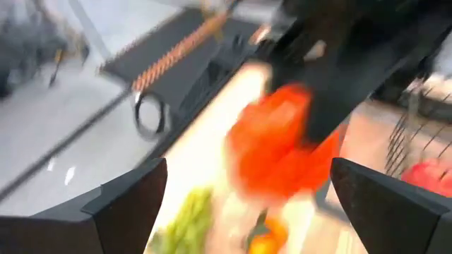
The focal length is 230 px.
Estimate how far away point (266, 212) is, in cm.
36.2
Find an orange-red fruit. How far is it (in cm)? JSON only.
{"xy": [283, 147], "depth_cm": 13.3}
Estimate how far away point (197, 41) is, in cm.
223.4
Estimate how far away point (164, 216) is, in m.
0.391
